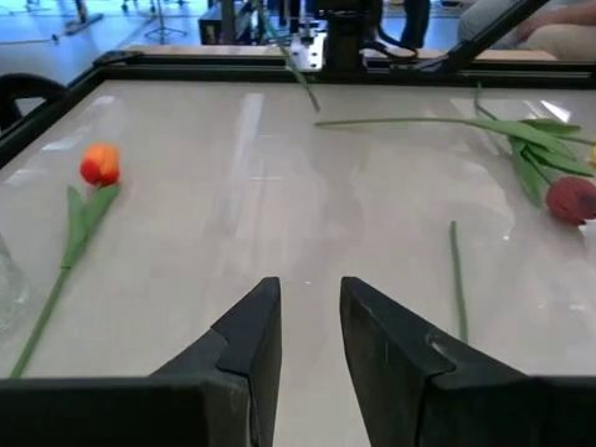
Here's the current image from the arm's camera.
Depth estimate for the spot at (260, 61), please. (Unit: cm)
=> Maybe 62.9cm.
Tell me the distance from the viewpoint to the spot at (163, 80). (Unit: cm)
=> It's 60.6cm away.
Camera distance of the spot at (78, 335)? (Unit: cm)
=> About 25.2cm from the camera.
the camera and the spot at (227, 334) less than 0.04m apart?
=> No.
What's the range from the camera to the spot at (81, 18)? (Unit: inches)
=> It's roughly 153.7in from the lens.
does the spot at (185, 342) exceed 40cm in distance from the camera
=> No.
